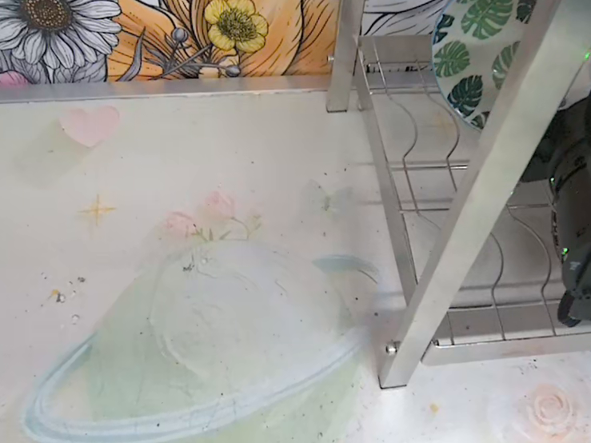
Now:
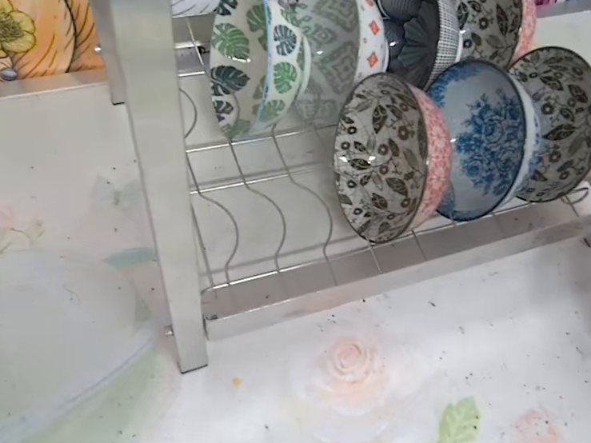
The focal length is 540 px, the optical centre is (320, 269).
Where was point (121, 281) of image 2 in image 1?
[327, 285]
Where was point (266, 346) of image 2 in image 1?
[465, 378]
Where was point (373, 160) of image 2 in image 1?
out of view
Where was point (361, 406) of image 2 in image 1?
out of view
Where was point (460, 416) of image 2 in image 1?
out of view
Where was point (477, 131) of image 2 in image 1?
out of view
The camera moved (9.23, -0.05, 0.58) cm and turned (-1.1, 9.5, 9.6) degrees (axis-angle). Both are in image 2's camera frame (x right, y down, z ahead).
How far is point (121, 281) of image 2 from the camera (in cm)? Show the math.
Same point in image 1: (327, 285)
Lens distortion: small
With the camera's turn undone = (327, 285) rotated by (1.1, -9.5, -9.6) degrees = (239, 281)
Disparity in x = 239 − 121 = 118 px
Pixels from centre = 239 − 320 = -81 px
Depth = (focal length × move right − pixels from centre × move ahead) ÷ disparity = (540 × 9.23 − (-81) × 0.58) ÷ 118 = (4984.2 − (-46.98)) ÷ 118 = 5031.18 ÷ 118 = 42.6 cm
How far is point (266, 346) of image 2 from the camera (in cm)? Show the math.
Same point in image 1: (465, 378)
Lens distortion: small, but non-square pixels can throw off triangulation
Estimated depth ≈ 41.3 cm
